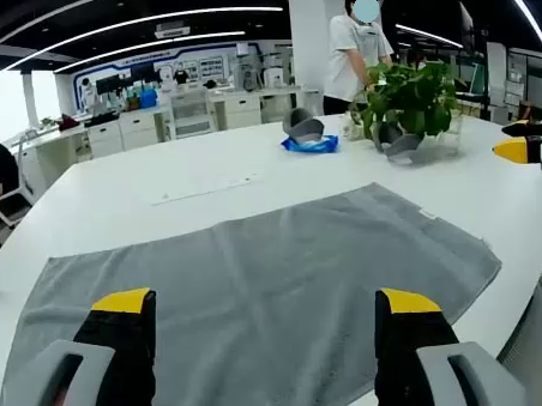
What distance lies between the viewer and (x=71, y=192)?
24.66 inches

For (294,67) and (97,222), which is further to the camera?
(294,67)

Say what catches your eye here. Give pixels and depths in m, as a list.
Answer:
- gray towel (259, 282): 0.315 m

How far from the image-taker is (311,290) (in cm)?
29.5

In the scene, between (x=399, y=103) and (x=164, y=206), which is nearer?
(x=164, y=206)

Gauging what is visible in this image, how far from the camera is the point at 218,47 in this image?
5.41 metres

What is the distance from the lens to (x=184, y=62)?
530.9 centimetres

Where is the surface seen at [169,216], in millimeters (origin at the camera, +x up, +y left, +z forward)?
(-29, 200, 477)

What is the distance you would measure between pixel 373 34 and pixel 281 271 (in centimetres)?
168.6

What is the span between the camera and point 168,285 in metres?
0.31

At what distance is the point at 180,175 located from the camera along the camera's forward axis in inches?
26.41

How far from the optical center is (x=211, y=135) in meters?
1.05

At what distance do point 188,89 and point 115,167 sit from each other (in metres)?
2.50

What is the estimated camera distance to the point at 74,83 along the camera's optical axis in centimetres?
479.3

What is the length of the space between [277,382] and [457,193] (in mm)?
518

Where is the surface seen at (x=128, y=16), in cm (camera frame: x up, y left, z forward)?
(357.7, 286.7, 339.9)

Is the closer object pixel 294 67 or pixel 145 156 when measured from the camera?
pixel 145 156

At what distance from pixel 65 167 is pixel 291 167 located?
3534mm
